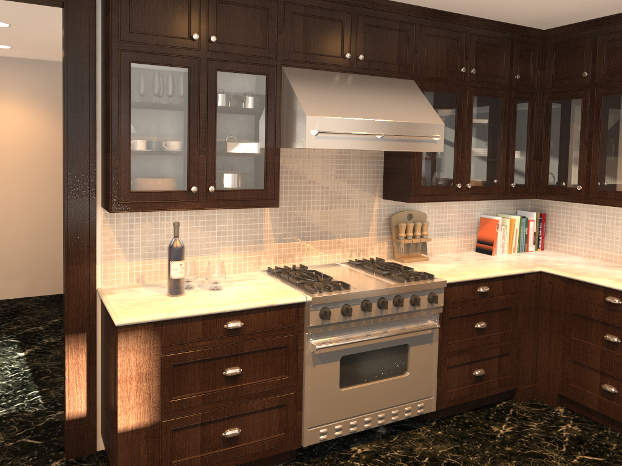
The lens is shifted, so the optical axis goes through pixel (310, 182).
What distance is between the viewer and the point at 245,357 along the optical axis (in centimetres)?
265

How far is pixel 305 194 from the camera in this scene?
344 cm

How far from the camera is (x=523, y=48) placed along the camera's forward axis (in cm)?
388

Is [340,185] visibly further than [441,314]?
Yes

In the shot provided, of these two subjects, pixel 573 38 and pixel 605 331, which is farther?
pixel 573 38

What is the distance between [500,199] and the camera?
12.7 feet

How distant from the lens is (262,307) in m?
2.66

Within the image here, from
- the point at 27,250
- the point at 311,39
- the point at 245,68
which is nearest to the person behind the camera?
the point at 245,68

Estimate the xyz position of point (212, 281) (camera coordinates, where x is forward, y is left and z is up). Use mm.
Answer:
(2810, 514, -522)

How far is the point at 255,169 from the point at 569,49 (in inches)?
96.8

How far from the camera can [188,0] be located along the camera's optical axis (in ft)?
8.92

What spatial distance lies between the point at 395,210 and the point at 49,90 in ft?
13.8

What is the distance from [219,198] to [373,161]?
1.25 m

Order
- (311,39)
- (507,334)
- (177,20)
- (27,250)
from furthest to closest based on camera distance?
(27,250), (507,334), (311,39), (177,20)

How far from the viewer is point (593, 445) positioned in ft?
10.1

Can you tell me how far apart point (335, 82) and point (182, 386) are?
70.2 inches

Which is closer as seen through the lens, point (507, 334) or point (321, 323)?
point (321, 323)

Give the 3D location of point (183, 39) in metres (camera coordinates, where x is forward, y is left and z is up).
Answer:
(2.71, 0.64, 0.72)

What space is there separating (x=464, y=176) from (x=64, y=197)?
98.7 inches

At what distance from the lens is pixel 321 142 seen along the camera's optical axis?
9.14ft

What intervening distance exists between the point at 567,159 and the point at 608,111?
0.43m

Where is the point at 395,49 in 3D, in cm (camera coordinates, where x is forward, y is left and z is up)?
(335, -53, 83)

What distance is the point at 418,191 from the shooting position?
138 inches
